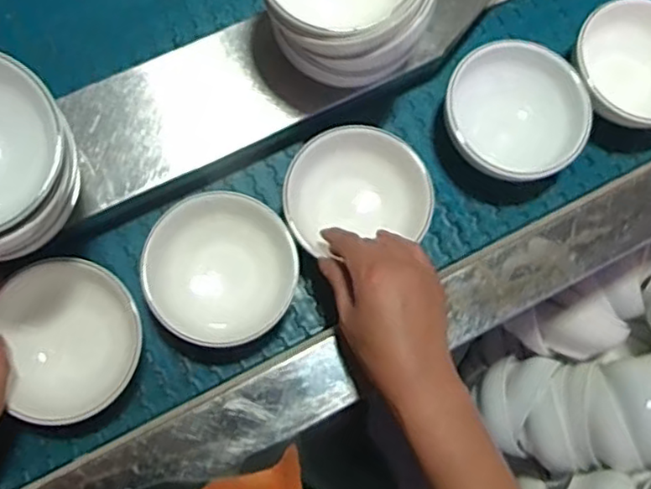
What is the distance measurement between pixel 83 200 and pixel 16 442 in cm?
18.8

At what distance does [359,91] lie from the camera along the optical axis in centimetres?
52.9

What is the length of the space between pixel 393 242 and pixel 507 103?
0.561ft

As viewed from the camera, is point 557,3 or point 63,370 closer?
point 63,370

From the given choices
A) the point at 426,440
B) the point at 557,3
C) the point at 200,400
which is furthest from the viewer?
the point at 557,3

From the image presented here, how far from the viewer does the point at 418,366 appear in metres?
0.41

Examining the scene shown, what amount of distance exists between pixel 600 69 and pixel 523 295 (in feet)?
0.75

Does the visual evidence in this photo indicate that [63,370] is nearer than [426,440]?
No

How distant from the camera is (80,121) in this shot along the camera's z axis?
49.8 cm

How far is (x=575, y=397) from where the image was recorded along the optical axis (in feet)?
2.38

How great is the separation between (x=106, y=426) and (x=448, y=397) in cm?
25.7

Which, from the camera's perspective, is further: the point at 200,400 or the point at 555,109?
the point at 555,109

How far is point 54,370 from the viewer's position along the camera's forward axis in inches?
18.49

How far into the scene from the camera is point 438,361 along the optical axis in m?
0.42

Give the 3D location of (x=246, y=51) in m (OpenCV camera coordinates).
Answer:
(-0.066, -0.161, 0.537)

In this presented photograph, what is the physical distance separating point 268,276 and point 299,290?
0.03 meters

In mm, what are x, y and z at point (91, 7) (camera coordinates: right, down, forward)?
(-208, -210, 564)

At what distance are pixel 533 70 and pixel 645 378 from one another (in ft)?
1.24

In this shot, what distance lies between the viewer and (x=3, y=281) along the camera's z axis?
0.46 metres

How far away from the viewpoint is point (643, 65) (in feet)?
1.90

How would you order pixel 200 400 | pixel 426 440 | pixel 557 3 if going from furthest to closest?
pixel 557 3
pixel 200 400
pixel 426 440

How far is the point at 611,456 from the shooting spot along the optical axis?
71.0cm

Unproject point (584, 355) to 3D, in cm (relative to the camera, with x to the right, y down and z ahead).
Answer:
(28.9, 12.4, 75.8)
